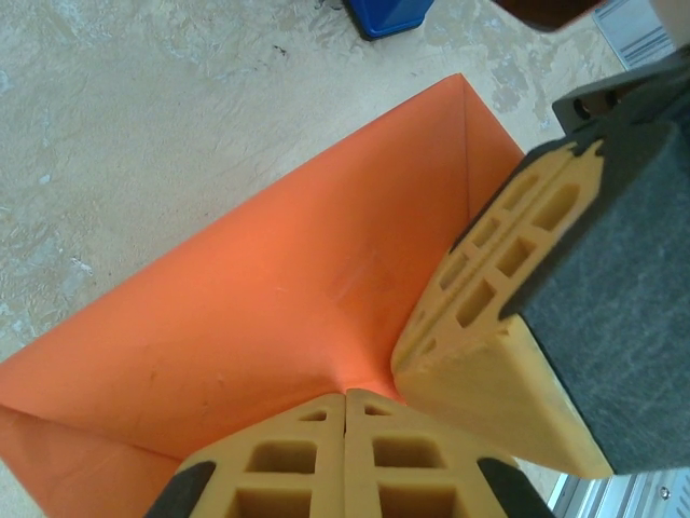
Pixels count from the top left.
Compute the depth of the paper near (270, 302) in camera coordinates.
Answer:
8.9 cm.
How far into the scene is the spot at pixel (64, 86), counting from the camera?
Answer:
21.9 cm.
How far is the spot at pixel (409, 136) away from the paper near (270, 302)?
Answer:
6.2 cm.
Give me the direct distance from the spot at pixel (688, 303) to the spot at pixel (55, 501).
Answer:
10.7 cm.
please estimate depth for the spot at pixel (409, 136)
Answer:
11.8 cm.
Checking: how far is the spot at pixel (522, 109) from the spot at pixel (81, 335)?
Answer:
40.2 cm.
